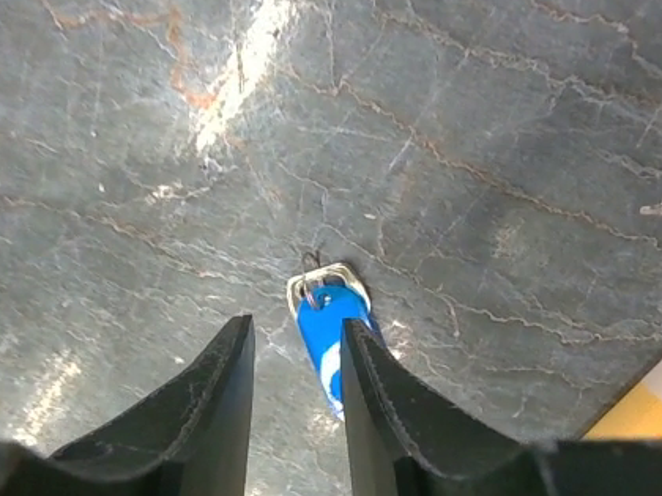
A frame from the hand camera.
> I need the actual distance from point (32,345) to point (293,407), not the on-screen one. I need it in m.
Somewhere around 0.10m.
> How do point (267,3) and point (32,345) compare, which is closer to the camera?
Point (267,3).
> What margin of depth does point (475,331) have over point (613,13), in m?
Just about 0.03m.
